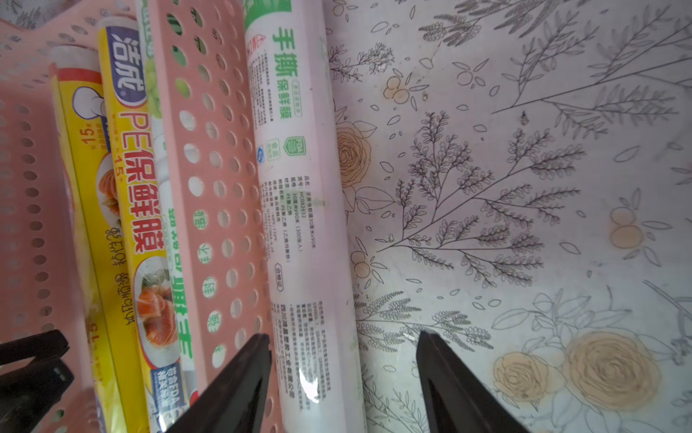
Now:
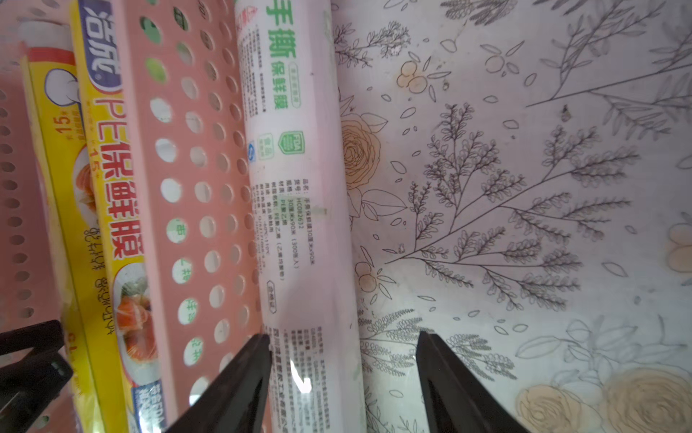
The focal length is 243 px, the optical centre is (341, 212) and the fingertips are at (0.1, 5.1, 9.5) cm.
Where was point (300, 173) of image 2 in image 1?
[302, 171]
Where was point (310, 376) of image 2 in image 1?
[312, 344]
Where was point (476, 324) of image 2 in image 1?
[457, 302]
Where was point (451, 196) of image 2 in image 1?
[432, 191]
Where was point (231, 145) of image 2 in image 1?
[241, 150]
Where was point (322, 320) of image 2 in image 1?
[323, 296]
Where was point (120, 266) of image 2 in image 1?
[141, 259]
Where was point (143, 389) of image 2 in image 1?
[161, 371]
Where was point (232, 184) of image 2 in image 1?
[242, 184]
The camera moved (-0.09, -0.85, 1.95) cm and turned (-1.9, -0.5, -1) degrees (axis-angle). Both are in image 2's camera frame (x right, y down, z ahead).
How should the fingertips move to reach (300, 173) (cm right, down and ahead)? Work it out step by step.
In image 1: (302, 171)
Lens distortion: small
Corrected for the turn = (302, 171) rotated by (1.9, 0.5, 1) degrees = (305, 162)
Parallax in y = 162 - 173 = -11 px
Pixels from centre = 162 - 212 = -50 px
Depth = (focal length × move down - pixels from centre × move ahead) / parallax = (243 × (-0.85) - (-50) × 1.95) / (-11) = (-206.55 - (-97.5)) / (-11) = -109.05 / (-11) = 9.9 cm
Right of the camera = (x - centre x) × depth / focal length = (300 - 341) × 9.9 / 243 = -1.7 cm
Down from the camera = (y - centre y) × depth / focal length = (173 - 212) × 9.9 / 243 = -1.6 cm
From the fingertips = (right, down, depth) - fingertips = (-1.7, -1.6, 9.9) - (0.1, 5.1, 9.5) = (-1.8, -6.7, 0.4) cm
Is that point where the fingertips would close? no
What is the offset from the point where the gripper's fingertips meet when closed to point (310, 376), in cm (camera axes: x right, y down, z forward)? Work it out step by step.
In image 1: (312, 344)
Lens distortion: small
Corrected for the turn = (312, 344) rotated by (1.9, 0.5, 1) degrees = (312, 333)
Parallax in y = 333 - 376 = -43 px
Pixels from centre = 333 - 212 = 121 px
Depth = (focal length × move down - pixels from centre × move ahead) / parallax = (243 × (-0.85) - 121 × 1.95) / (-43) = (-206.55 - 235.95) / (-43) = -442.5 / (-43) = 10.3 cm
Right of the camera ≈ -1.3 cm
Down from the camera ≈ 6.5 cm
From the fingertips = (right, down, depth) - fingertips = (-1.3, 6.5, 10.3) - (0.1, 5.1, 9.5) = (-1.4, 1.4, 0.8) cm
Is that point where the fingertips would close? maybe
